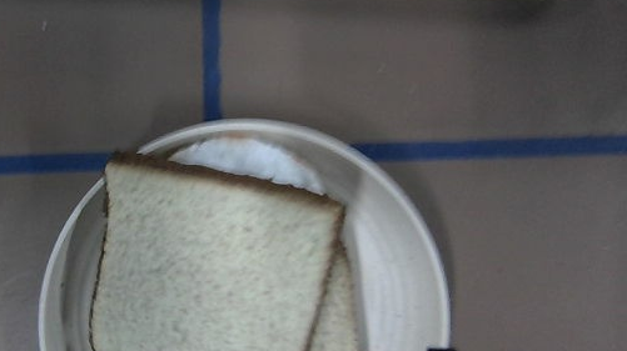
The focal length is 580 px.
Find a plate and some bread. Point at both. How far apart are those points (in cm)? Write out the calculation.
Plate: at (399, 289), depth ~ 29.3 cm
Bread: at (208, 297), depth ~ 26.2 cm
Offset in the image plane ~ 9.6 cm
Depth offset = 29.3 - 26.2 = 3.1 cm
Distance = sqrt(offset in the image plane**2 + depth offset**2) = sqrt(9.6**2 + 3.1**2) = 10.1 cm
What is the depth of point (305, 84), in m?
0.299
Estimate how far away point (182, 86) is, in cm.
30.1
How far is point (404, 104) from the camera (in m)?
0.298
